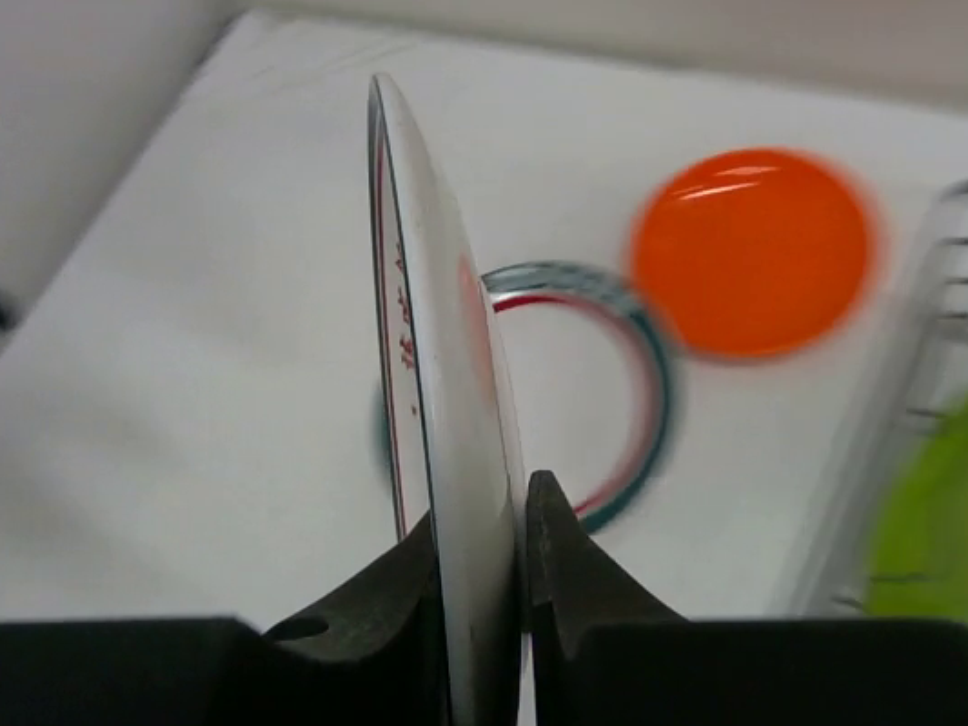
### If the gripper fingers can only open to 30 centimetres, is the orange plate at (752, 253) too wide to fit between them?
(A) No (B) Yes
A

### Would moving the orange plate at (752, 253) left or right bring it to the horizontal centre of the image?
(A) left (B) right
A

